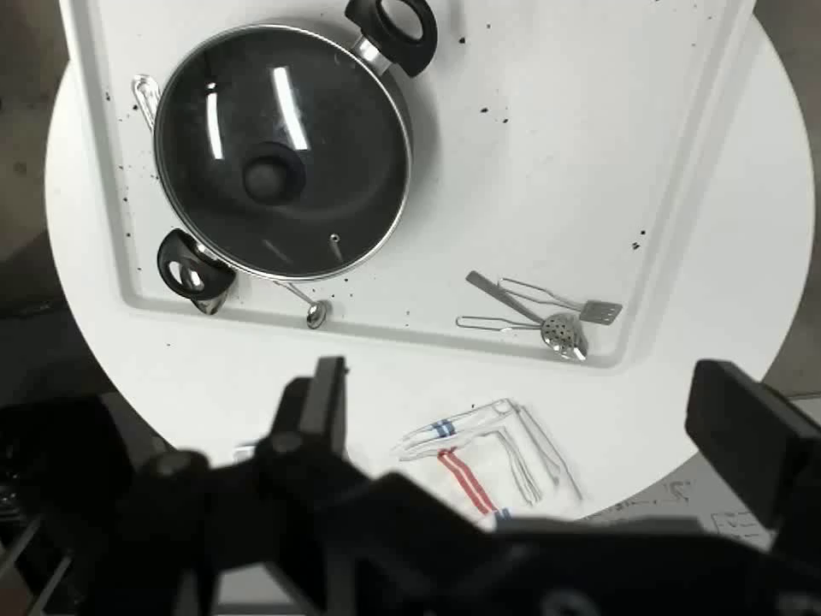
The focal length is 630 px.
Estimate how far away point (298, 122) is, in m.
0.669
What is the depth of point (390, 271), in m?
0.765
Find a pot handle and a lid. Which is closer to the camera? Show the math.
Pot handle: pixel (420, 52), depth ≈ 52.3 cm
Lid: pixel (353, 163), depth ≈ 68.4 cm
Comparison: 52.3 < 68.4
Answer: pot handle
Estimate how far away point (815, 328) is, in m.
1.584
